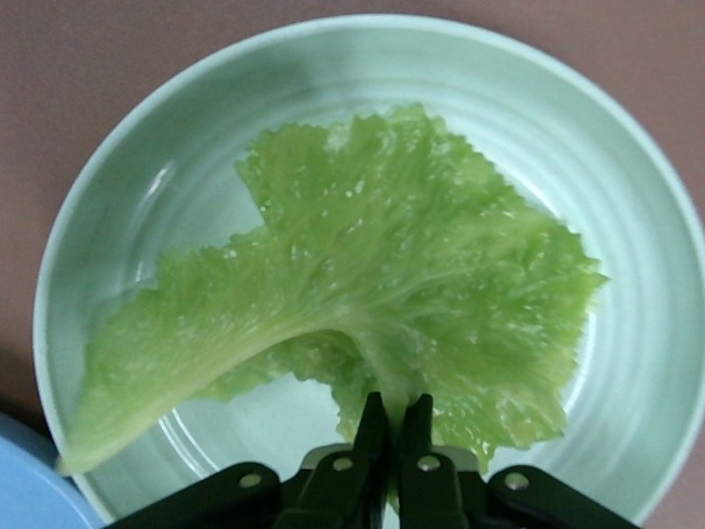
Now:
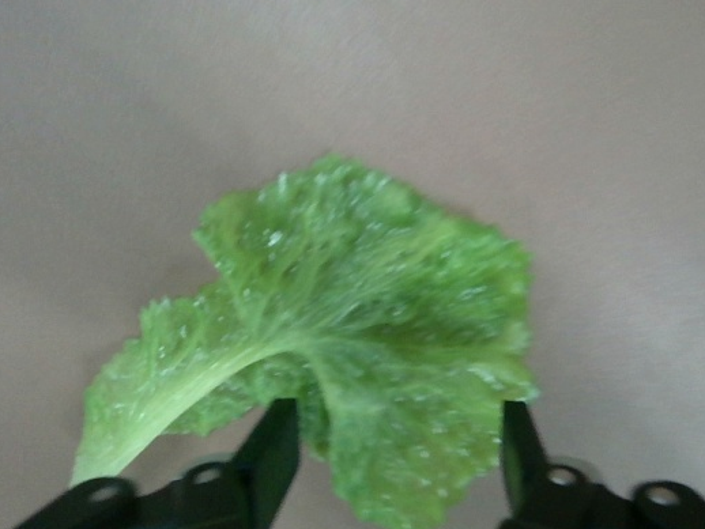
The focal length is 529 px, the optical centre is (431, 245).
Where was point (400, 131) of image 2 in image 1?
out of view
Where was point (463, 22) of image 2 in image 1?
out of view
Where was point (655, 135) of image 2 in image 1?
out of view
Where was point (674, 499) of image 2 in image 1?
on the gripper
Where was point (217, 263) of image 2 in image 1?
moved
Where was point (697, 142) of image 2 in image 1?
out of view
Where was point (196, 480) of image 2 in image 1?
on the gripper
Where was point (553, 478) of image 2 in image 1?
on the gripper
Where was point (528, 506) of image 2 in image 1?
on the gripper
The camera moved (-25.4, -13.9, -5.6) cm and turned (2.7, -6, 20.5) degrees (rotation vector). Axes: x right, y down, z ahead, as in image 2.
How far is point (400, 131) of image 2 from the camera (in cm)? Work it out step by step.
In image 1: out of view, so can't triangulate
Depth by eye ≈ 18.7 cm
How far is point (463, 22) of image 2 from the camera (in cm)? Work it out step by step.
In image 1: out of view, so can't triangulate
Depth by eye ≈ 18.1 cm
